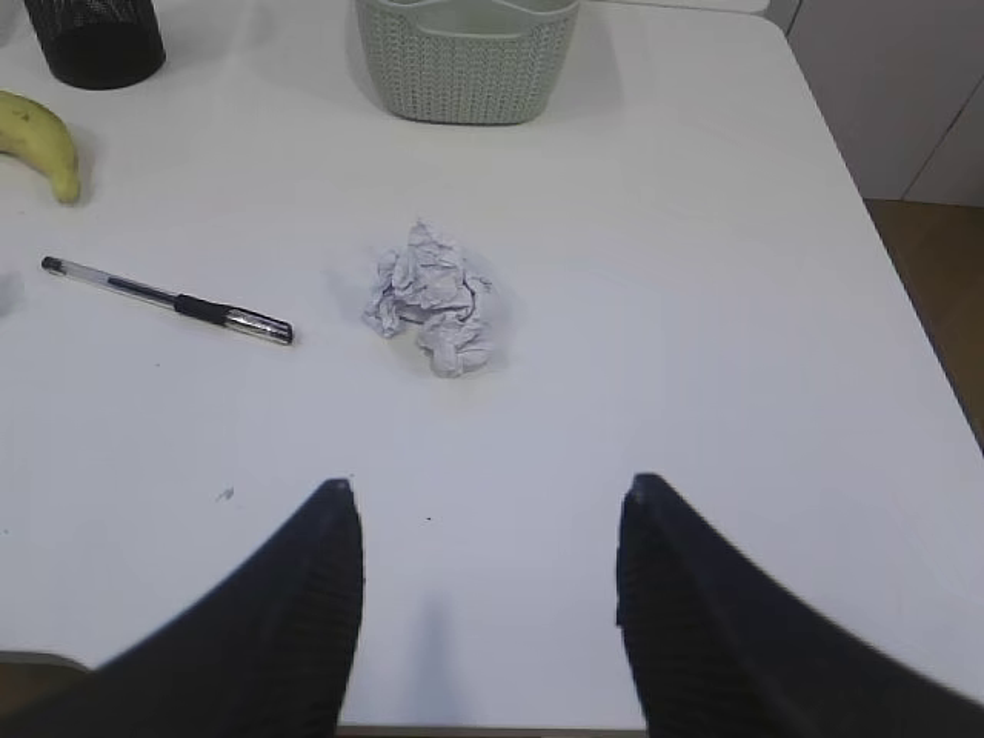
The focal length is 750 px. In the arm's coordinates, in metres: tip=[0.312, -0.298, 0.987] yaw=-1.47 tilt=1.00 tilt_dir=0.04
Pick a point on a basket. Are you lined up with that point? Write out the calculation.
Basket: at (480, 62)
Going straight down, the gripper lands at: (426, 697)
Offset right in the picture: about 0.022 m
Offset up in the picture: about 0.377 m
Picture right, in the arm's axes = (cos(yaw), sin(yaw)) = (cos(-1.47), sin(-1.47)) = (0.101, -0.995)
Picture up, in the arm's axes = (-sin(yaw), cos(yaw)) = (0.995, 0.101)
Move = offset right * picture right + offset up * picture up = 0.022 * (0.101, -0.995) + 0.377 * (0.995, 0.101) = (0.377, 0.016) m
Target = tip + move = (0.312, -0.298) + (0.377, 0.016) = (0.689, -0.282) m
Distance to move = sqrt(0.377^2 + 0.016^2) = 0.377 m
Lined up (within 0.02 m)? 0.377 >= 0.02, so no
